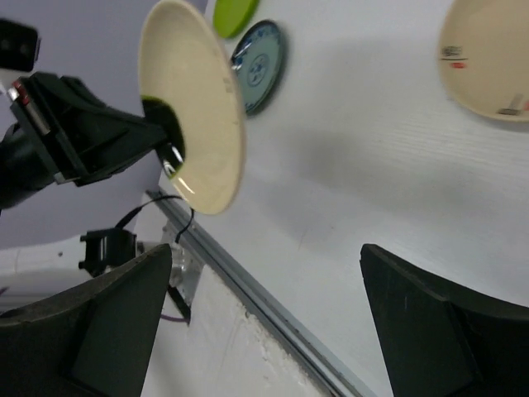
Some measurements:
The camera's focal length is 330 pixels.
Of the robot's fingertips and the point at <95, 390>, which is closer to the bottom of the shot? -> The point at <95, 390> is closer to the bottom edge than the robot's fingertips.
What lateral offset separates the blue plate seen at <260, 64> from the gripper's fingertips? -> Roughly 0.3 inches left.
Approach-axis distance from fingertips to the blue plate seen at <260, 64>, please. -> I'd say 16.4 inches.
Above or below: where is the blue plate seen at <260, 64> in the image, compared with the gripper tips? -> The blue plate seen at <260, 64> appears above the gripper tips in the image.
